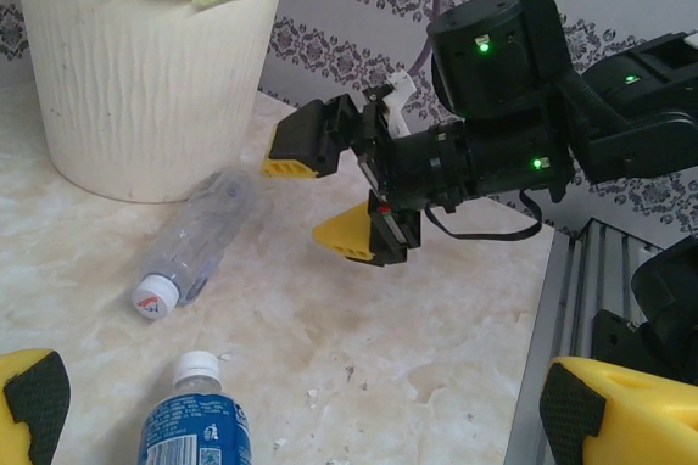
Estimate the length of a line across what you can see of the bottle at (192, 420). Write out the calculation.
Real size ≈ 5.7 cm
Opposite edges: (146, 420), (246, 420)
Size in the image = 246 - 146 = 100 px
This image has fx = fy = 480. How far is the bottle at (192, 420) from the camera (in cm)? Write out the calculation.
Distance = focal length * real size / size in the image = 480 * 5.7 / 100 = 27.4 cm
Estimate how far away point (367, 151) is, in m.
0.329
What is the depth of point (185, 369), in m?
0.310
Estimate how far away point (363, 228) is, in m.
0.411
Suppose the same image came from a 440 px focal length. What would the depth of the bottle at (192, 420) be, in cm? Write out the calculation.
Distance = focal length * real size / size in the image = 440 * 5.7 / 100 = 25.1 cm
